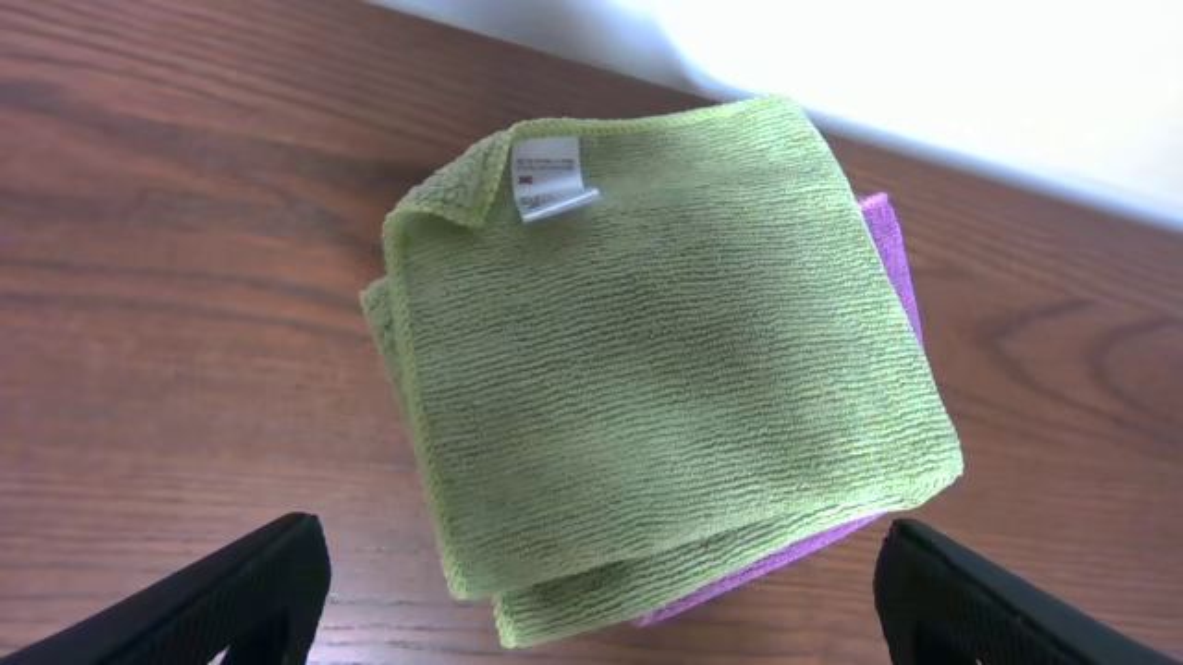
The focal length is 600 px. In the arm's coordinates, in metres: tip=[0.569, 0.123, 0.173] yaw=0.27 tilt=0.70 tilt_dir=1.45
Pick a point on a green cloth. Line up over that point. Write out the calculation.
Green cloth: pixel (658, 368)
Going straight down, the gripper lands at: (517, 505)
Offset right in the image ≈ 0.036 m
Offset up in the image ≈ 0.036 m
Image right, in the arm's axes = (cos(yaw), sin(yaw)) = (cos(0.27), sin(0.27)) = (0.964, 0.267)
Image up, in the arm's axes = (-sin(yaw), cos(yaw)) = (-0.267, 0.964)
Move = offset right × image right + offset up × image up = 0.036 × (0.964, 0.267) + 0.036 × (-0.267, 0.964) = (0.025, 0.044) m
Target = tip + move = (0.569, 0.123) + (0.025, 0.044) = (0.594, 0.167) m
Length of the move = √(0.025² + 0.044²) = 0.051 m
Already lined up (within 0.02 m)? 0.051 ≥ 0.02, so no
